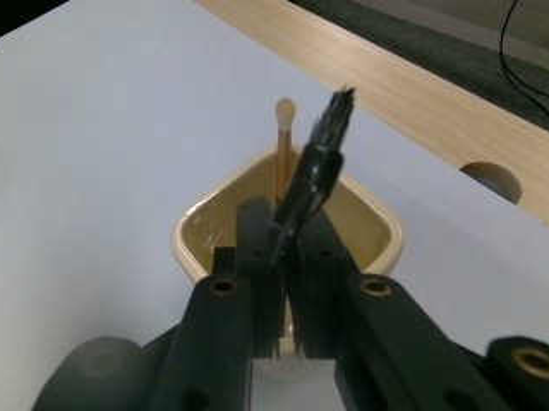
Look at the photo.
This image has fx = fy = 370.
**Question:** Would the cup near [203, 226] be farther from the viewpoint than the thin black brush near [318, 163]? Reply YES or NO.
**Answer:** YES

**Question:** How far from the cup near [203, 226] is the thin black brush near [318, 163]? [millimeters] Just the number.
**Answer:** 117

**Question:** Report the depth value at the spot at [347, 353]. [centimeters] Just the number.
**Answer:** 7.4

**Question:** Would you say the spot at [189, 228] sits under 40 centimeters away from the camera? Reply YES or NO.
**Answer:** YES

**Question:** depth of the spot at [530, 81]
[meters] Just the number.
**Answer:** 1.293

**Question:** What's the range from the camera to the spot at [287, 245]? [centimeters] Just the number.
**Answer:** 8.1

